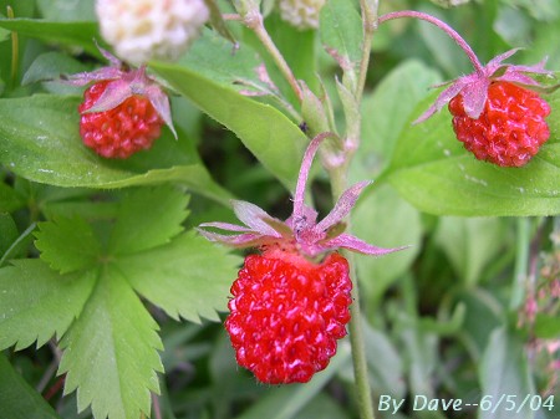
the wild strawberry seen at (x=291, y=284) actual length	0.024 m.
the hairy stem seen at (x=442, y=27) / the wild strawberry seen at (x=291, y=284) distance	0.032 m.
